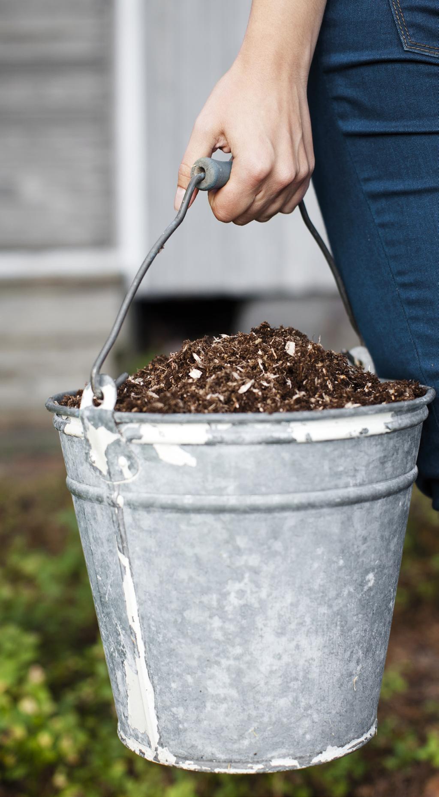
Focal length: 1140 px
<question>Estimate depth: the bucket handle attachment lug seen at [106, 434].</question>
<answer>80.4 cm</answer>
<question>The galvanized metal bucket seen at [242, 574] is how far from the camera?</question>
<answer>81.5 cm</answer>
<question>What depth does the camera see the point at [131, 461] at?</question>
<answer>81.3 cm</answer>
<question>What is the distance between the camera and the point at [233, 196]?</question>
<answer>85.8 cm</answer>
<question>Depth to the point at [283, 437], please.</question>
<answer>78.5 cm</answer>
